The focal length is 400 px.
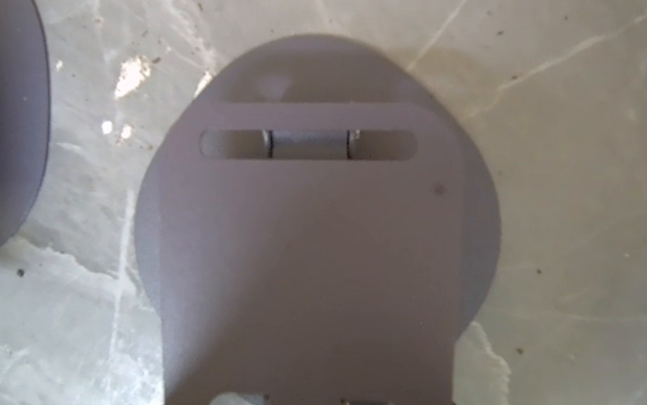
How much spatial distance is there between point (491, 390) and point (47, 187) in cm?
11.9

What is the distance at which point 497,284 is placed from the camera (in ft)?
0.33

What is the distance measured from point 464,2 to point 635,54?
0.132 feet

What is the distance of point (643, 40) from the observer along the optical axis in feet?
0.32

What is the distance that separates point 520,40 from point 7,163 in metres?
0.12

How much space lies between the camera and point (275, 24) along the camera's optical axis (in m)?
0.09

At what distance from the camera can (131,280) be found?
9.7 cm

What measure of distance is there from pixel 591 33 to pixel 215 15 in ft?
0.28

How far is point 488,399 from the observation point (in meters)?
0.10

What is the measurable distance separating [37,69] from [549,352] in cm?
13.9

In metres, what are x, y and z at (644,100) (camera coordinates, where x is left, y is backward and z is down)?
(-0.073, -0.098, -0.022)

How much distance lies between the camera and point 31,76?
3.56 inches

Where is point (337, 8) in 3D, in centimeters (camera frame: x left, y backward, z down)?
(-0.3, -9.2, -4.1)

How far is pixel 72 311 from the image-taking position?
0.10 metres

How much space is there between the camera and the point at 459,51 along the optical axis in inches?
3.72

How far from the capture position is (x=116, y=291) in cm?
9.7

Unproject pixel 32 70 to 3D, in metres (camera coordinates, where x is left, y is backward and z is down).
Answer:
(0.069, -0.090, -0.029)

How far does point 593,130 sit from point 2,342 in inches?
6.01
